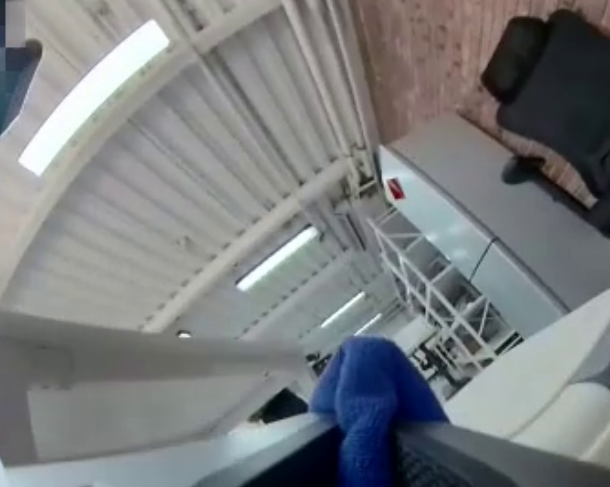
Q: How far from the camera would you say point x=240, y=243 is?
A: approximately 3350 millimetres
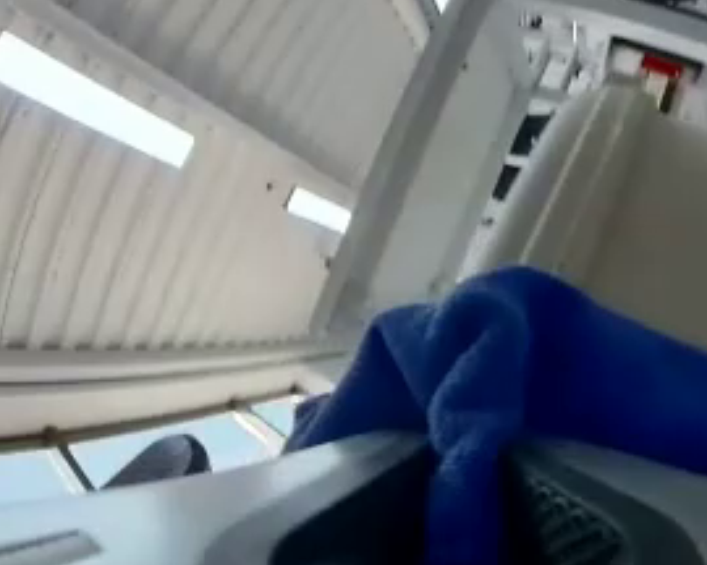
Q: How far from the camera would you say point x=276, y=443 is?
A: approximately 3571 millimetres
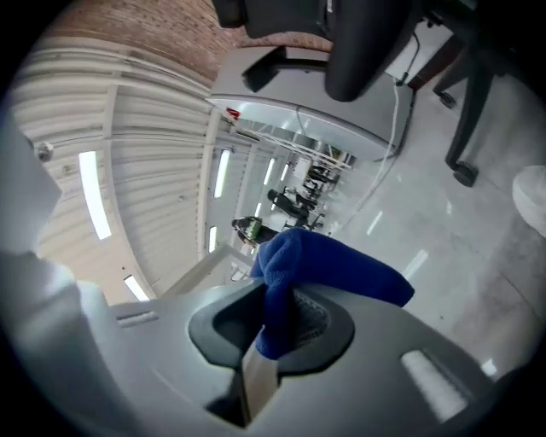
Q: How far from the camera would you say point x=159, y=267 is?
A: approximately 2518 millimetres
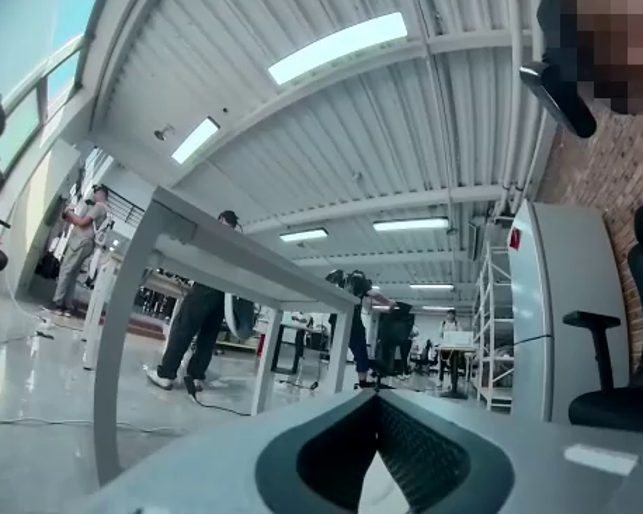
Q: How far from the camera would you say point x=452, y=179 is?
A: approximately 2483 millimetres
